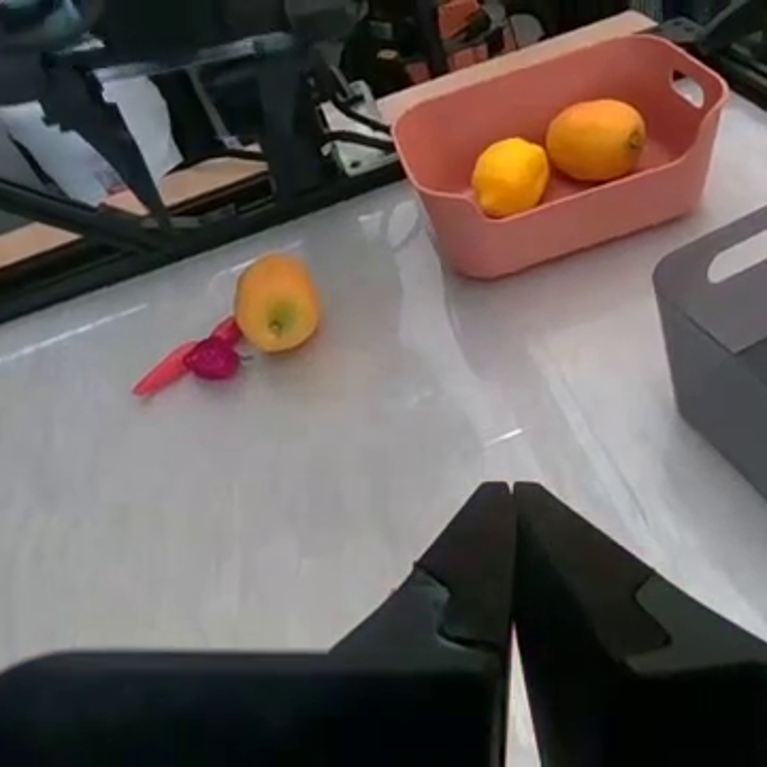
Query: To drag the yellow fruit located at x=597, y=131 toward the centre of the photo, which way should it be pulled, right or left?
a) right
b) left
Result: b)
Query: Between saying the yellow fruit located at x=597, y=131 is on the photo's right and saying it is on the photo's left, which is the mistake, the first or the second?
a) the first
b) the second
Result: b)
